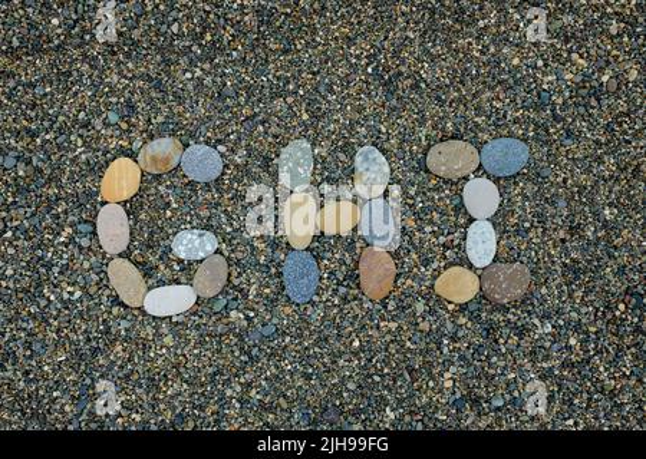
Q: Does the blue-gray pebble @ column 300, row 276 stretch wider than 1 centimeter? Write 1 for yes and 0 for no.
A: 1
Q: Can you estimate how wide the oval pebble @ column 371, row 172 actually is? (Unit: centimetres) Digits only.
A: 3.2
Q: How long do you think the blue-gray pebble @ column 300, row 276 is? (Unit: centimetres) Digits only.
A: 4.9
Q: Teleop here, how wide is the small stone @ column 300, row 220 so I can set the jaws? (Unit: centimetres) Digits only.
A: 2.8
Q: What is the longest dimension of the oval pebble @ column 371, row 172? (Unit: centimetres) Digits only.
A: 4.8
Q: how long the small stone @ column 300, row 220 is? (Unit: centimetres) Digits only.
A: 5.2
